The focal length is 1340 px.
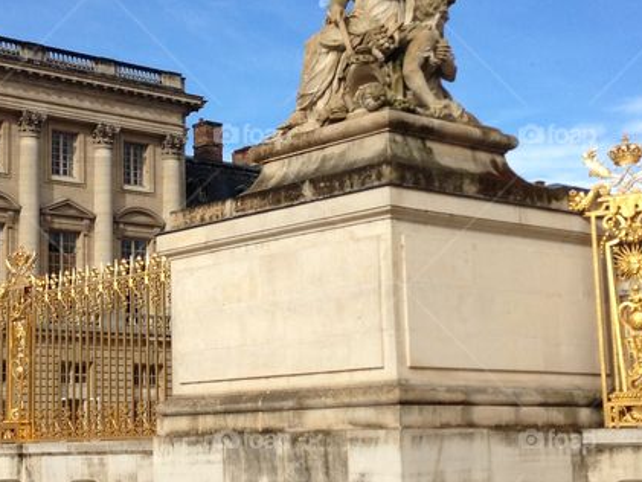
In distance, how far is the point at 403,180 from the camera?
1007 centimetres

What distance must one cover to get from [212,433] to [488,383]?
2.28 metres

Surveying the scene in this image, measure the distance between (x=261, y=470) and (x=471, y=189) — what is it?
2.75 meters

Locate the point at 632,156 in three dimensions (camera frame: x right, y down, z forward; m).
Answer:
(2.52, -0.69, 11.08)

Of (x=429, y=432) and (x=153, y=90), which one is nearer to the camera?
(x=429, y=432)

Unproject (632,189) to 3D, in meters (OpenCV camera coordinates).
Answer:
(2.53, -0.42, 11.12)

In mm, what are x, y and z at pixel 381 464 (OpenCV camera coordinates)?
(425, 1570, 9478)

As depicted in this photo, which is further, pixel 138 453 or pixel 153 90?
pixel 153 90

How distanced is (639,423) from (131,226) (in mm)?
56477

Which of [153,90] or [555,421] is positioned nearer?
[555,421]

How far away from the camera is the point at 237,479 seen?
34.9 feet

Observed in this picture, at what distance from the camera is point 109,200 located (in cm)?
6477

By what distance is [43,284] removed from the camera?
51.4 feet

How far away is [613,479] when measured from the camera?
10.7 metres

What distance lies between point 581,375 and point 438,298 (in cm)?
194

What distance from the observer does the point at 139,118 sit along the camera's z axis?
67.0 metres

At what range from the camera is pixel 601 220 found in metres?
11.4

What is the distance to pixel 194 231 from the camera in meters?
11.7

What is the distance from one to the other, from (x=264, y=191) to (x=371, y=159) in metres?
1.19

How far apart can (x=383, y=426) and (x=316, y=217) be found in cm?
182

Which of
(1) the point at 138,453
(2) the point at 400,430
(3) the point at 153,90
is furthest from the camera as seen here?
(3) the point at 153,90

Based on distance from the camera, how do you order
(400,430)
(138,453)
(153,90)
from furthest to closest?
(153,90) → (138,453) → (400,430)

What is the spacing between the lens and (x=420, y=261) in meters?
10.1
